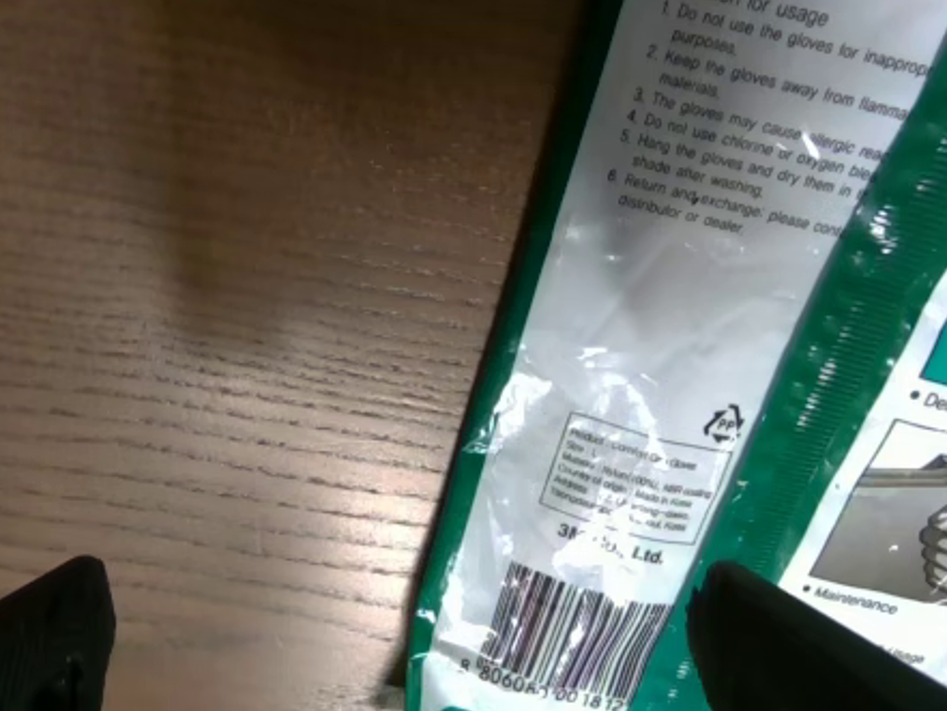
Prompt: If the jaws kept going straight ahead, would they pass within 3 centimetres of the barcode?
Response: no

Prompt: What is the remaining forward travel for the fingers to reach the barcode (cm)? Leave out the unit.
Response: 3.8

